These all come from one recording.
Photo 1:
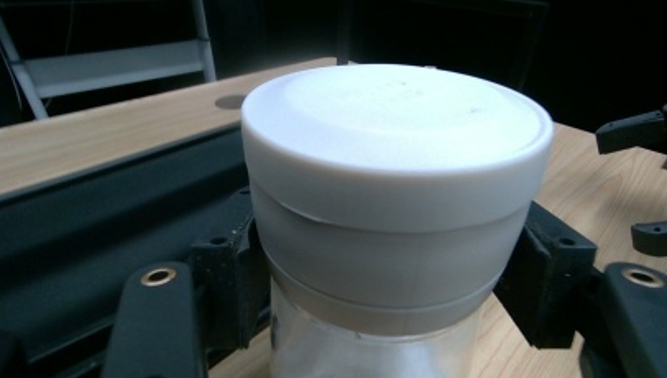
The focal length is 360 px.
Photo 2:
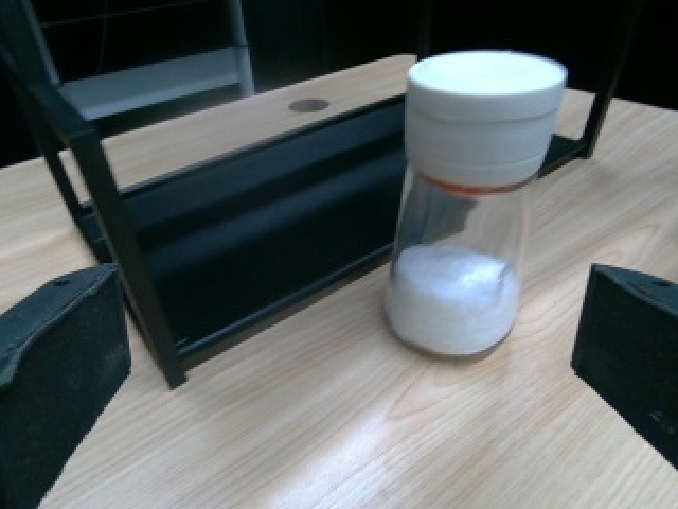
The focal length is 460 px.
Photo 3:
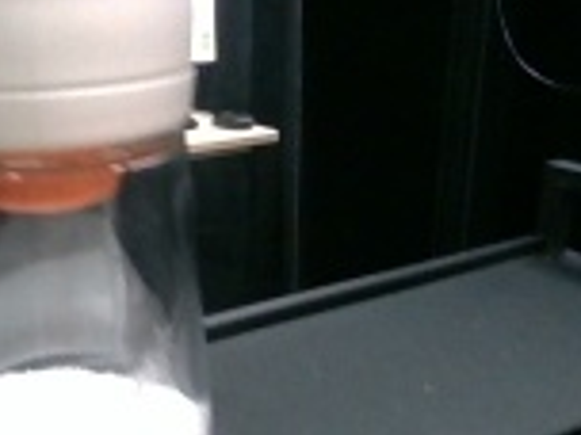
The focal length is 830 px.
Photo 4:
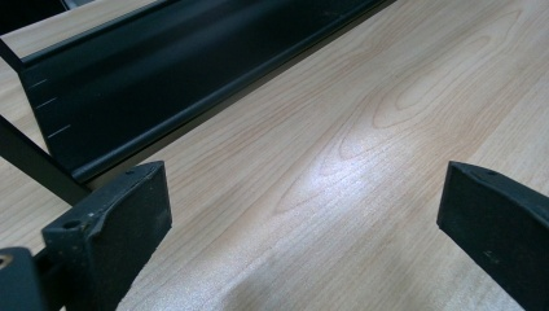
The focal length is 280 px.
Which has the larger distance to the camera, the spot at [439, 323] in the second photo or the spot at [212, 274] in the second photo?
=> spot at [212, 274] in the second photo
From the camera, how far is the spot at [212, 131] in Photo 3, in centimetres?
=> 184.0
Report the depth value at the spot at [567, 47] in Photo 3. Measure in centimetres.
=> 141.3
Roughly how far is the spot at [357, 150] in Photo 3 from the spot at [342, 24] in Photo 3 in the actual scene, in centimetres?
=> 26.3
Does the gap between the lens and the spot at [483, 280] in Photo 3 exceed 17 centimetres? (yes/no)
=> Yes
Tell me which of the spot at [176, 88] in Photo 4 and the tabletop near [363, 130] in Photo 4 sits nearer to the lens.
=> tabletop near [363, 130] in Photo 4
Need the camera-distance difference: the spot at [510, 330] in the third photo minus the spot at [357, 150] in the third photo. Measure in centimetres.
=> -151.0
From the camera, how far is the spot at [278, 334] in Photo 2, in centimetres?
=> 27.4
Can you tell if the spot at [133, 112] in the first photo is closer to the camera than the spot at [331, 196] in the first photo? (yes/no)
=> No
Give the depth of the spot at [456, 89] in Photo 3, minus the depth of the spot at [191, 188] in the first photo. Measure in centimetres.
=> 122.1
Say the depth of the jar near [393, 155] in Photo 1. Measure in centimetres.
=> 5.3
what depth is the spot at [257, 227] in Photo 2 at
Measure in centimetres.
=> 33.7
